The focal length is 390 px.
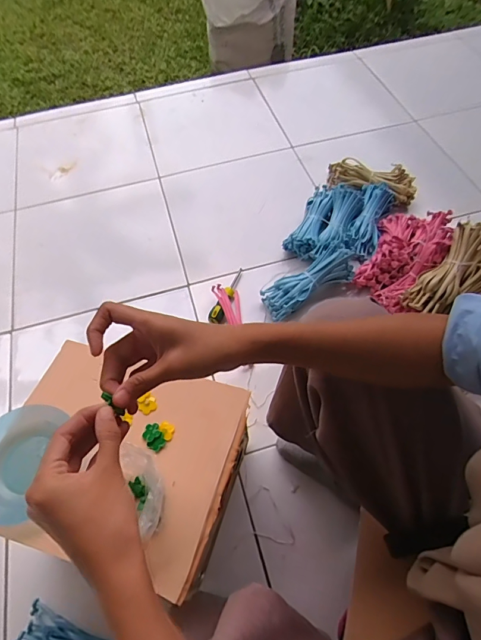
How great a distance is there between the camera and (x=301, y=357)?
33.3 cm

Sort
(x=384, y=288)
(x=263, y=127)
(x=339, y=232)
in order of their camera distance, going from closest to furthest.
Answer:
(x=384, y=288)
(x=339, y=232)
(x=263, y=127)

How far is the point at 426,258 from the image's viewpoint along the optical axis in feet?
2.402

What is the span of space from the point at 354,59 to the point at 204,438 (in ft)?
4.504

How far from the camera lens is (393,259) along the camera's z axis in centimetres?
77.9

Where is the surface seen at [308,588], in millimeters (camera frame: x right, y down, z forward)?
(103, 406, 594)

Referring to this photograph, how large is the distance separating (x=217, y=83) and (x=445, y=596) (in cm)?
139.5

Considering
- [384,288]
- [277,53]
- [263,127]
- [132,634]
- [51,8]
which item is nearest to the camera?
[132,634]

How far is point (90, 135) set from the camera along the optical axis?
1225 mm

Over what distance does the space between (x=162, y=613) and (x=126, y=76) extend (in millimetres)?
2071

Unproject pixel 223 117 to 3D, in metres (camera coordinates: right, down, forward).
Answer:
(-0.052, -0.639, 1.247)

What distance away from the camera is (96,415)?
0.297 m

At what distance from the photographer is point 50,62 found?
1782 millimetres

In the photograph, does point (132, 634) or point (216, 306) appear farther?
point (216, 306)

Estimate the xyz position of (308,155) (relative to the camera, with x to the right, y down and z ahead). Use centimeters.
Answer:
(19.2, -46.4, 111.5)

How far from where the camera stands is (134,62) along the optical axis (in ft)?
5.993

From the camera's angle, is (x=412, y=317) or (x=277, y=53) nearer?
(x=412, y=317)

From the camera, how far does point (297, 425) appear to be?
0.583 meters

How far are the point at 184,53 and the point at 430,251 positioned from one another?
1726 mm

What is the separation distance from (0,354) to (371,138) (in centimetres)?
112.5

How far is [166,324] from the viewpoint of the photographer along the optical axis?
1.025 feet

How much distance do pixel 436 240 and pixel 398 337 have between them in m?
0.490

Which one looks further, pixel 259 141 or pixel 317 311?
pixel 259 141
